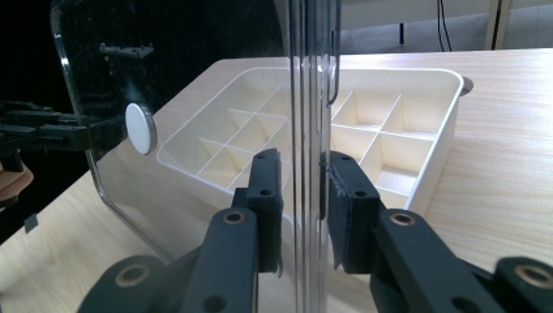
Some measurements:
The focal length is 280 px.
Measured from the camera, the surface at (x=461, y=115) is 31.7 cm away.
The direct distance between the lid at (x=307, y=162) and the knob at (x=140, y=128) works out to 19.0 cm.
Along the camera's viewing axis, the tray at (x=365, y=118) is 34.7 cm out.
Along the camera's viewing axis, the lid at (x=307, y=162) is 8.3 cm out.
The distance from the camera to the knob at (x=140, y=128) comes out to 22.9 cm.
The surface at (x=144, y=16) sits 18.6 cm from the camera.
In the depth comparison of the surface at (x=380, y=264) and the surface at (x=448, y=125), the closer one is the surface at (x=380, y=264).
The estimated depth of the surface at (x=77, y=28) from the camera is 24.6 cm.
